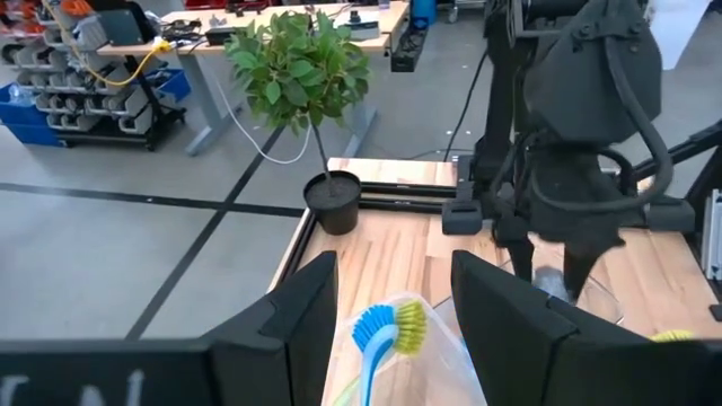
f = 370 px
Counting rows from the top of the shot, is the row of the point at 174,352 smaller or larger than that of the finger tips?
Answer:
The row number is larger for the point at 174,352.
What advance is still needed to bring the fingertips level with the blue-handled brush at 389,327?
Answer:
Looking down the gripper's axis, the fingertips are behind the blue-handled brush at 389,327 by 27.1cm.
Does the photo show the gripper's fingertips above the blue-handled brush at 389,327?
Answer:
Yes.
